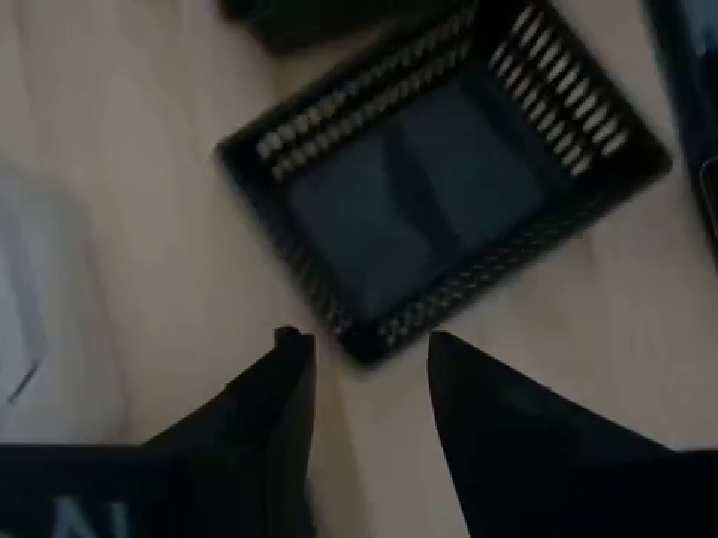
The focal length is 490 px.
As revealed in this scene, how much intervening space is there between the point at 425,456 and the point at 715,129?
0.219 m

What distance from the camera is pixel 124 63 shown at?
0.250m

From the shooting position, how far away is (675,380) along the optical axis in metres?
0.243

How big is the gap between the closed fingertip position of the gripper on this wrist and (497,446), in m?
0.040

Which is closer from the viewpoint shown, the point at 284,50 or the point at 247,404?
the point at 247,404

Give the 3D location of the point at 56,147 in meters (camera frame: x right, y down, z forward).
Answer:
(-0.160, -0.064, 0.247)

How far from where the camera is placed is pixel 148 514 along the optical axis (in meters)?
0.033

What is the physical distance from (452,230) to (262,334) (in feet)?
0.355

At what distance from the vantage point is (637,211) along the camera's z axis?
0.248 m

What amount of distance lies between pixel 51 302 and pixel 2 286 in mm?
29

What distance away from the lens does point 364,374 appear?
9.45 inches

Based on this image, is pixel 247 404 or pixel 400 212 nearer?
pixel 247 404

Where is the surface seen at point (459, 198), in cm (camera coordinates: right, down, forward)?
(5.0, -3.6, 24.6)

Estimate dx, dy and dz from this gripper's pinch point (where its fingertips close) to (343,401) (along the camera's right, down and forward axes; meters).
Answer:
(-0.013, 0.045, 0.130)

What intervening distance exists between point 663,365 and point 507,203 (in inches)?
4.32

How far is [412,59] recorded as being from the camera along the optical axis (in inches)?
8.84

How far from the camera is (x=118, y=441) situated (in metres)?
0.238

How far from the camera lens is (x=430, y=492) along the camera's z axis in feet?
0.780

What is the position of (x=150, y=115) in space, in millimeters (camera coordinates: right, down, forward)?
(-109, -80, 248)

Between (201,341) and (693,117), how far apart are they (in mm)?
273

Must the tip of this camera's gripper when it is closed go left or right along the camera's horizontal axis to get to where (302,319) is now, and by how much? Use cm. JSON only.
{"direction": "left", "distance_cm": 3.3}

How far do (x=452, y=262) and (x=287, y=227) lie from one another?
0.083m

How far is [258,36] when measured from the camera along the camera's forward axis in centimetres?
24.7

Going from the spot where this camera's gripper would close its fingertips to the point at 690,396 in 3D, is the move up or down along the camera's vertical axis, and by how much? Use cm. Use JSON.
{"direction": "down", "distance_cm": 4.2}
